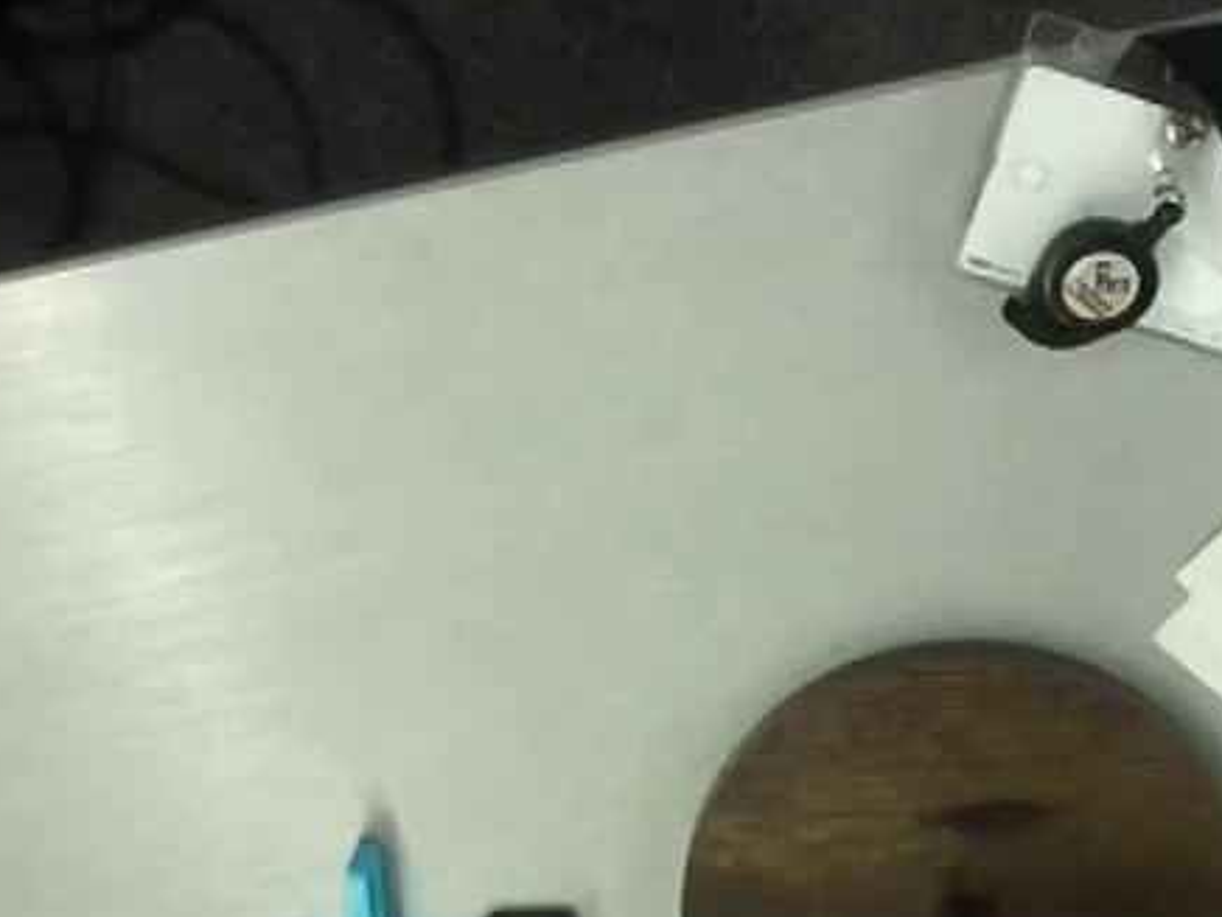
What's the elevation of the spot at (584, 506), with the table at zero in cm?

0.0 centimeters

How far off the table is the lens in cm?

55.2 centimeters

